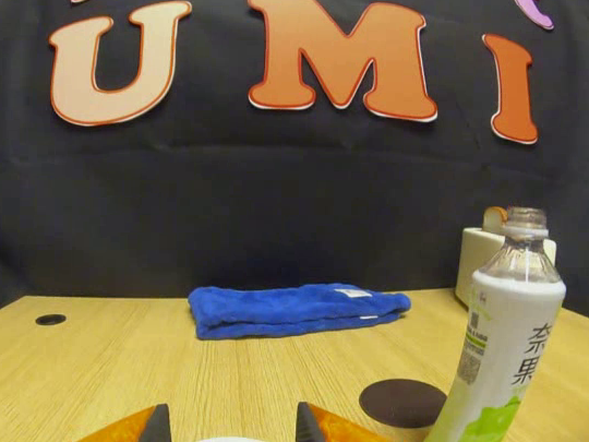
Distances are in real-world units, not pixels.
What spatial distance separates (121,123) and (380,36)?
0.558 metres

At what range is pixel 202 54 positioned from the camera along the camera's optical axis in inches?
23.59

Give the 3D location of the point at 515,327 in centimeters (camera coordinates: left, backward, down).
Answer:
(-12.0, -15.0, 5.7)

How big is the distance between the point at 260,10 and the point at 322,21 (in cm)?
12.5

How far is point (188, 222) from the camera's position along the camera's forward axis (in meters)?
0.637

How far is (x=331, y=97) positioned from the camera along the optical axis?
0.626 meters

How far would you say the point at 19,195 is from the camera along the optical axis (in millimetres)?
577

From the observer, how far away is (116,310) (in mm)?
571

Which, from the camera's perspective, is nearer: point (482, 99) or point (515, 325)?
point (515, 325)

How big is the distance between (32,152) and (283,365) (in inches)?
26.77

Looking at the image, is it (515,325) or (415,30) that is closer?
(515,325)

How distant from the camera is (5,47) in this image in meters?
0.533

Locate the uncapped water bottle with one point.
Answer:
(502, 346)

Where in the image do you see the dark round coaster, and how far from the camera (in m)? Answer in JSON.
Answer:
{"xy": [401, 403], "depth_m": 0.304}

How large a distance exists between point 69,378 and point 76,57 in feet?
2.336

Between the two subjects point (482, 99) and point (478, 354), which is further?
point (482, 99)

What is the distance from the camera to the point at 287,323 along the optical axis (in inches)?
20.58

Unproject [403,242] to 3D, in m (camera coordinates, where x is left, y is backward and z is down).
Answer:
(-0.221, -0.684, 0.045)

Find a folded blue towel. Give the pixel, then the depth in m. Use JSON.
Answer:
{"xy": [295, 308], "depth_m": 0.551}

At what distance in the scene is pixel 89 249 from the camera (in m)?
0.617
